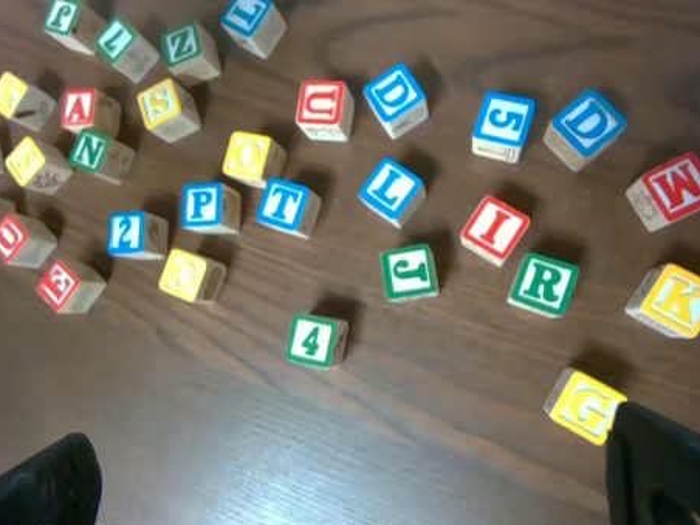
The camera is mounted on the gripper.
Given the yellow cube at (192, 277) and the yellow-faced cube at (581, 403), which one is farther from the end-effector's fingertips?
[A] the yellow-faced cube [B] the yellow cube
B
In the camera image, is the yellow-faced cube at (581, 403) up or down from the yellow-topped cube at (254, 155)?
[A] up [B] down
B
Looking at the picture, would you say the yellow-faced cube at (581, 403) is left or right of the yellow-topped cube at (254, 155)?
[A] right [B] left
A
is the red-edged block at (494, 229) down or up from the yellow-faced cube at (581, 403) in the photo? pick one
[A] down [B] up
B
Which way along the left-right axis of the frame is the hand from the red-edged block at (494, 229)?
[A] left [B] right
A
